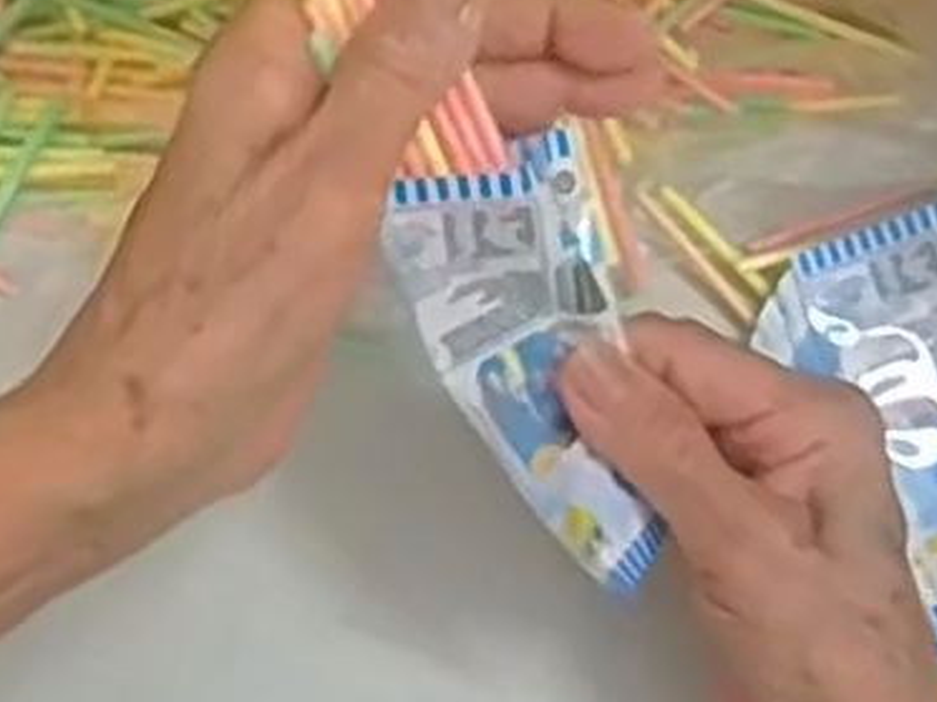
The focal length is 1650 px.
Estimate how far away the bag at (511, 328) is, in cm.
35.8
